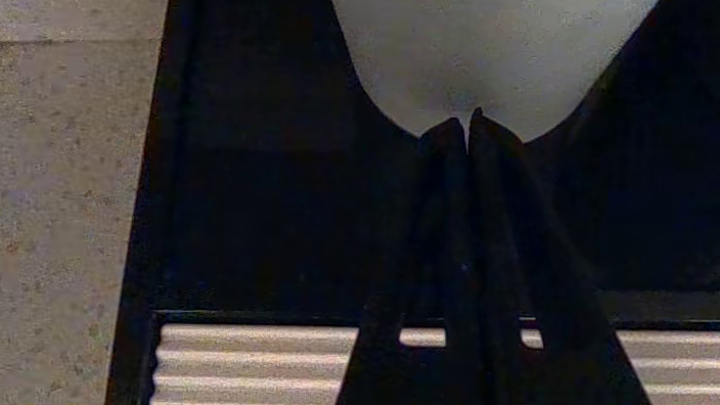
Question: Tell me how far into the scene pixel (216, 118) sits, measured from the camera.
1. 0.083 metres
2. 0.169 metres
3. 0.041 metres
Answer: 2

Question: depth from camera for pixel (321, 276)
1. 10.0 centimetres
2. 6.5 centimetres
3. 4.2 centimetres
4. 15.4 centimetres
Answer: 4

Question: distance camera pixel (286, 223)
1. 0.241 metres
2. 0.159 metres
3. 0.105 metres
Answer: 2

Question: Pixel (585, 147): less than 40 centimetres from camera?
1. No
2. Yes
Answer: 2

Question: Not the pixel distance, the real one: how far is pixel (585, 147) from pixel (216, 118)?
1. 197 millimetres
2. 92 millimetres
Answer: 2

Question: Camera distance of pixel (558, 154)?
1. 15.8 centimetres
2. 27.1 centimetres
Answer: 1

